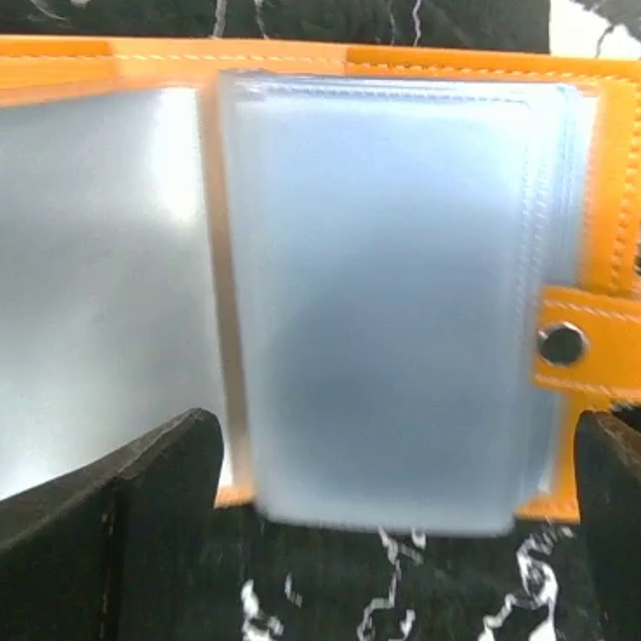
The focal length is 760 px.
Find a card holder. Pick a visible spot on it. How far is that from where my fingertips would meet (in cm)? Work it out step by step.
Where the fingertips would meet: pixel (392, 428), depth ≈ 14.9 cm
Card holder: pixel (407, 179), depth ≈ 13.9 cm
Forward = object depth - fingertip depth = 13.9 - 14.9 = -1.0 cm
Right of the fingertips ≈ 0.3 cm
Down from the fingertips ≈ -4.7 cm
Distance = sqrt(forward^2 + right^2 + down^2) = sqrt((-1.0)^2 + 0.3^2 + (-4.7)^2) = 4.8 cm
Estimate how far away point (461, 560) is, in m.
0.194
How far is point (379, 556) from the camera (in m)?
0.195
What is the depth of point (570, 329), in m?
0.144
